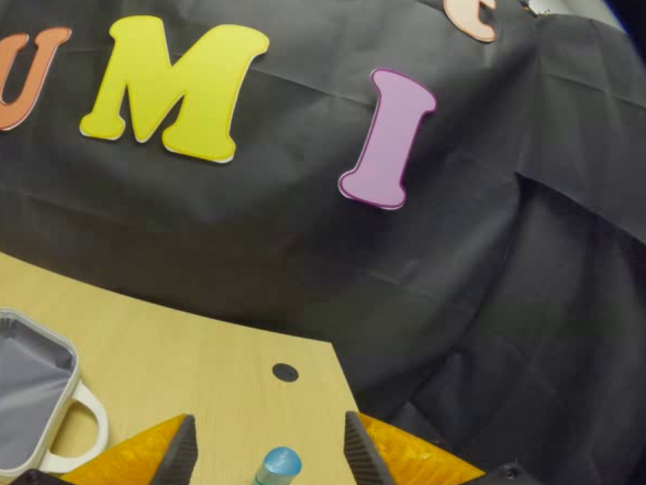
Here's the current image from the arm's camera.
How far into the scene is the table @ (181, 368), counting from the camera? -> 56.2 centimeters.
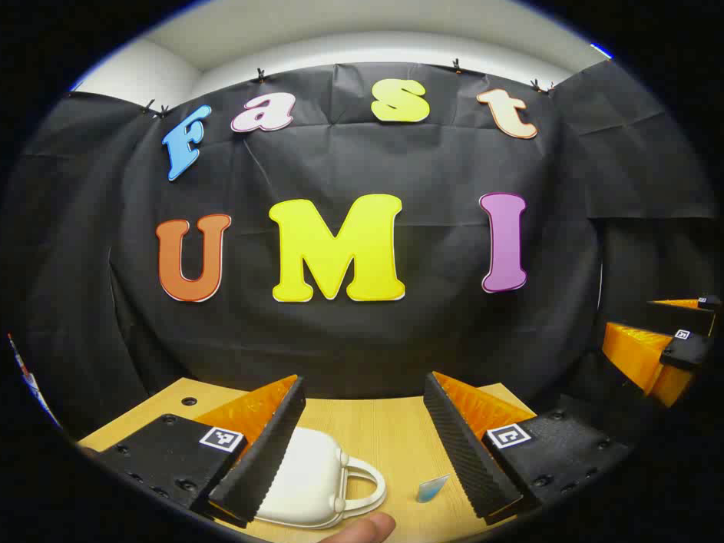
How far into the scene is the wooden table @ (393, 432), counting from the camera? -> 42.8 centimeters.
